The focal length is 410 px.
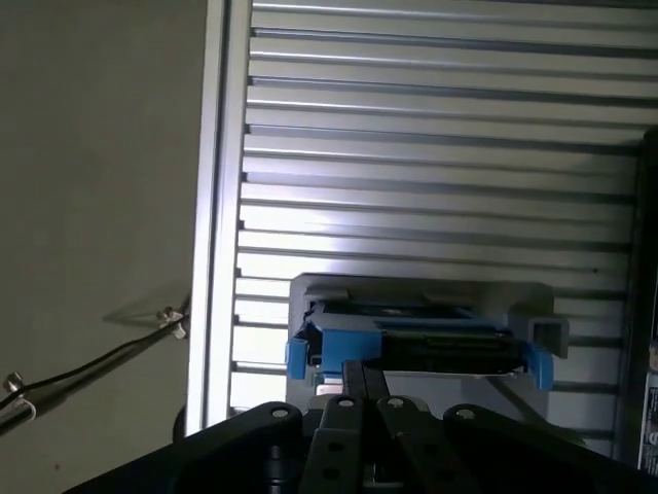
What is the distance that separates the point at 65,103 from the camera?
113.5 cm

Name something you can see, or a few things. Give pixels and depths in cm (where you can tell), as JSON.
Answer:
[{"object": "disk", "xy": [432, 345], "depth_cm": 18.4}, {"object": "cable", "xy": [92, 363]}]

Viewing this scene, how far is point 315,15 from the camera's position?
334 mm

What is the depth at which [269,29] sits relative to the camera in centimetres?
33.6

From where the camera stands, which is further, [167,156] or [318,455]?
[167,156]

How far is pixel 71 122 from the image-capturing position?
1.134 m

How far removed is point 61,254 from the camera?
113.3 cm

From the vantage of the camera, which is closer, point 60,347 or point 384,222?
point 384,222

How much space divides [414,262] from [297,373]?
0.605 ft

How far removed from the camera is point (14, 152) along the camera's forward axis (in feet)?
3.743

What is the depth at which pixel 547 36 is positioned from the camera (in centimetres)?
32.8

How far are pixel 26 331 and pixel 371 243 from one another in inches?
48.15

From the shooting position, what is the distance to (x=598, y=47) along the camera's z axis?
0.327 meters

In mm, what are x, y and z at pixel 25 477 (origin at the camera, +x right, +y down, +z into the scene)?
(-863, 637, 1147)

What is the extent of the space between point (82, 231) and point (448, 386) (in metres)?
1.135

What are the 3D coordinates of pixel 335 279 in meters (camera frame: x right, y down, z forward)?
(0.006, 0.022, 0.333)

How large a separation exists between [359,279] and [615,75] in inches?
10.48

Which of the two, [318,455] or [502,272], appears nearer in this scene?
[318,455]
